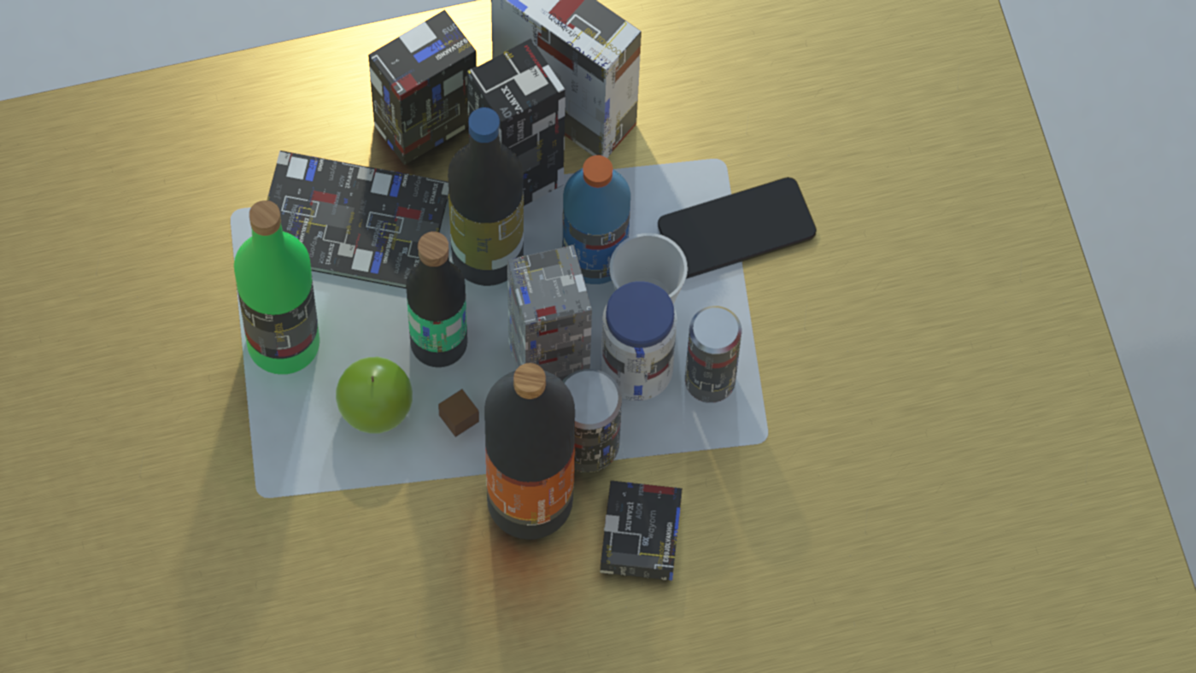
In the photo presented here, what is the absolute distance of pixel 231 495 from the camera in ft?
12.599

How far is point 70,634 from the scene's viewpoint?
3.776 meters

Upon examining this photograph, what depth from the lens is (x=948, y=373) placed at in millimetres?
3908

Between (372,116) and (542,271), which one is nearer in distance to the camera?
(542,271)

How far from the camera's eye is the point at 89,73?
4.816 meters

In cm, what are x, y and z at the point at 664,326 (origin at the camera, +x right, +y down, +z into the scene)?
(6.6, -1.0, 376.4)

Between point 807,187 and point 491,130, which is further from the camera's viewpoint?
point 807,187

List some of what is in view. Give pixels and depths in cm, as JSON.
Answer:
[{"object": "box", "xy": [641, 529], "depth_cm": 380.0}, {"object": "phone", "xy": [740, 225], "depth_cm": 396.4}]

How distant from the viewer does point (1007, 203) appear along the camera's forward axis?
3990 millimetres

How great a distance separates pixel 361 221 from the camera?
155.75 inches

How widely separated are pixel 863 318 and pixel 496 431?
1.655 ft

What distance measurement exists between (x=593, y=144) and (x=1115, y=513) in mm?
672

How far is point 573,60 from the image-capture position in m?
3.847

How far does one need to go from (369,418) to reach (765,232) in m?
0.474

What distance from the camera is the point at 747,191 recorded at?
3.981 m

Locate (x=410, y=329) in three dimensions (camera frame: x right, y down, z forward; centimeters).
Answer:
(-19.2, -0.7, 385.6)

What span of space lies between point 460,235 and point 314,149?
0.793 ft
